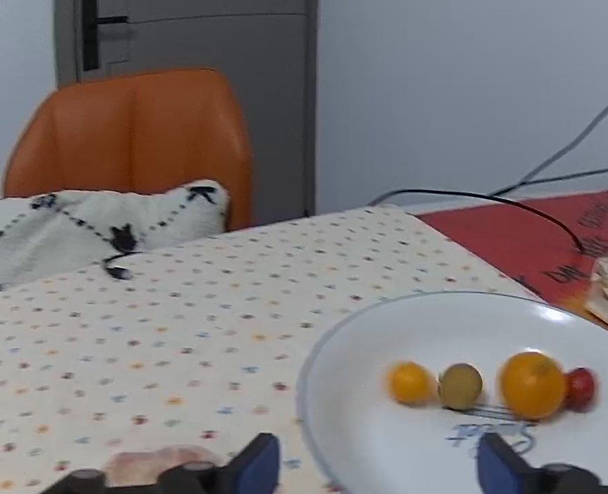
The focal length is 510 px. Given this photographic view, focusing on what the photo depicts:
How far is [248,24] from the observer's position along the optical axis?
1642mm

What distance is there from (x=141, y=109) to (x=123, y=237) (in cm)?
25.9

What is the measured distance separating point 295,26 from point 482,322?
163.5 cm

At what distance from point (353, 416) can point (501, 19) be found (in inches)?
39.72

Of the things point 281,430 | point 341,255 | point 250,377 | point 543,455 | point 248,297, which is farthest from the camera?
point 341,255

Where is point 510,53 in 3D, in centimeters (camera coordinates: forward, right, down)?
(97.9, 42.2, -43.1)

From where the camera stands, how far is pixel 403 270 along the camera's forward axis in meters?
0.453

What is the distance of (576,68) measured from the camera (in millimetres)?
833

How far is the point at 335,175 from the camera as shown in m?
1.802

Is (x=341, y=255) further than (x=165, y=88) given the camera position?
No

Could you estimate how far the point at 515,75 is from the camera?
983mm

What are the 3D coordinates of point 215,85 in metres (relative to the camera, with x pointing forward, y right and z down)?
(0.884, -0.164, -0.293)

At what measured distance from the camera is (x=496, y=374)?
0.294m

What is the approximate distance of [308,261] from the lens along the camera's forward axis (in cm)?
46.9

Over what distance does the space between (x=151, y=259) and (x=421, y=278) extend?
263 millimetres

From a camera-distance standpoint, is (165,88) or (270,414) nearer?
(270,414)

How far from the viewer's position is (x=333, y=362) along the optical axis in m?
0.275

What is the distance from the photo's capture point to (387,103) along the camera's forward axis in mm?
1431

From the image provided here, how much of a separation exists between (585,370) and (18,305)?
462 mm

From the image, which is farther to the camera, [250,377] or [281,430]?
[250,377]

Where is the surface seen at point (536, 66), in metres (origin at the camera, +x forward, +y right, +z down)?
(0.921, 0.456, -0.386)

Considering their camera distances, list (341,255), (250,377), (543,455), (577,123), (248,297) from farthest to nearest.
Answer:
(577,123), (341,255), (248,297), (250,377), (543,455)

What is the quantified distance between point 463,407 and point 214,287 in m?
0.243
